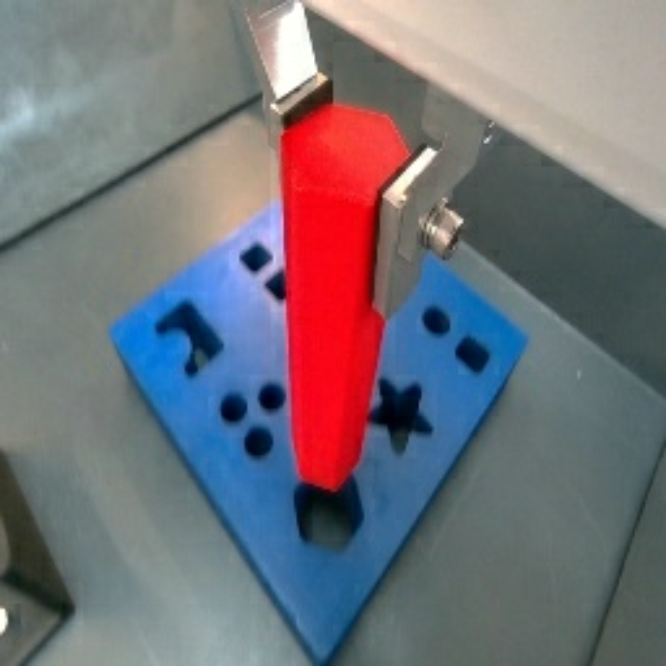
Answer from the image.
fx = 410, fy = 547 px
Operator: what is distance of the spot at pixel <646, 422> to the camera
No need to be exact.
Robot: 34 centimetres
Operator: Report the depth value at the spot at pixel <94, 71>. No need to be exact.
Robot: 45 centimetres
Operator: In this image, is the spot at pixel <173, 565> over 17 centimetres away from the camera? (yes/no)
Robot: Yes
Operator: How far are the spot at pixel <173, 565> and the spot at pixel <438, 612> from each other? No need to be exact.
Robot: 18 centimetres
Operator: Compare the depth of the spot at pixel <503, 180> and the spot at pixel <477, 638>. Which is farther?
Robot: The spot at pixel <503, 180>
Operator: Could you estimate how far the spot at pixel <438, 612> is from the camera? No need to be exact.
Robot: 27 centimetres
